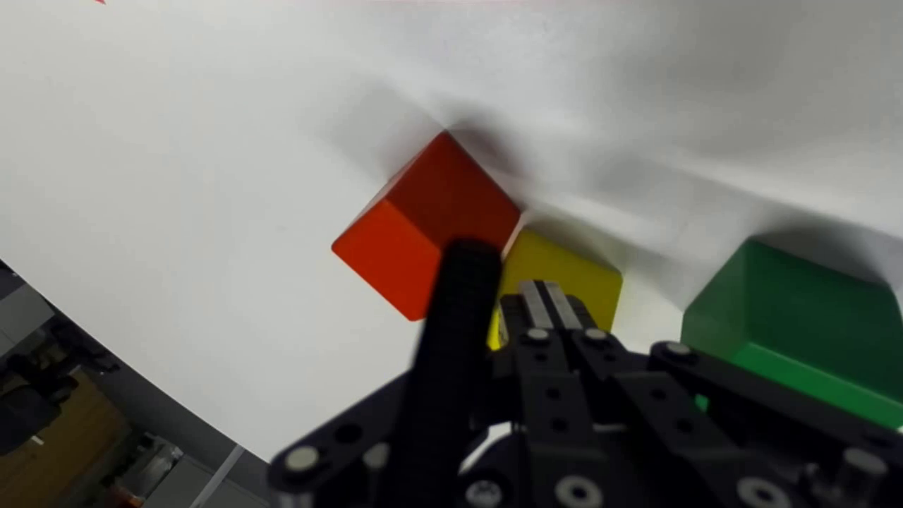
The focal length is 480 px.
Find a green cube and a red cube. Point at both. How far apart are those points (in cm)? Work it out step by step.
Green cube: at (804, 327), depth ≈ 15.1 cm
Red cube: at (431, 219), depth ≈ 18.1 cm
Gap across the image ≈ 12.3 cm
Depth gap = 18.1 - 15.1 = 3.0 cm
Distance = sqrt(gap across the image^2 + depth gap^2) = sqrt(12.3^2 + 3.0^2) = 12.7 cm
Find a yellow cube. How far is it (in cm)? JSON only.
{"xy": [575, 269], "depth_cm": 21.0}
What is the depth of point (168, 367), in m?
0.642
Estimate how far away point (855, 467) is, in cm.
8.5
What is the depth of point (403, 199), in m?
0.177
